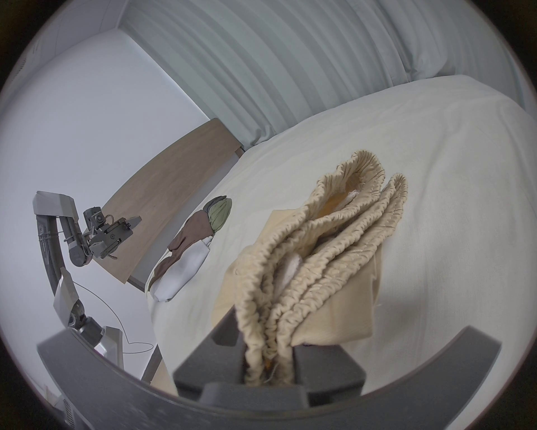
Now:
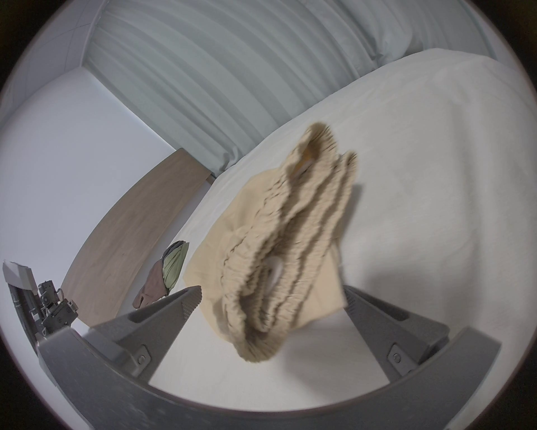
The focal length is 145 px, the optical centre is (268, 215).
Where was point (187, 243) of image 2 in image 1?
[230, 199]
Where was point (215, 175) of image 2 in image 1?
[244, 149]
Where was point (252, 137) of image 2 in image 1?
[286, 119]
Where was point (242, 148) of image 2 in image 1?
[275, 127]
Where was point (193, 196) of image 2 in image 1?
[223, 164]
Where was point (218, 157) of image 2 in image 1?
[251, 132]
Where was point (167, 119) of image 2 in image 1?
[207, 89]
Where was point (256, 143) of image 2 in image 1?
[289, 125]
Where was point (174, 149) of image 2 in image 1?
[208, 117]
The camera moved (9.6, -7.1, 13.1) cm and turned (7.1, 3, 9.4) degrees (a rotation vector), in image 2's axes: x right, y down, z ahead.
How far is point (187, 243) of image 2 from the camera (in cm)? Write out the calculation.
Match in image 1: (230, 199)
Lens distortion: too large to triangulate
Estimated depth ≈ 49.9 cm
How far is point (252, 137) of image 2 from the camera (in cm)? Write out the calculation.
Match in image 1: (286, 119)
Lens distortion: too large to triangulate
Estimated depth ≈ 104.2 cm
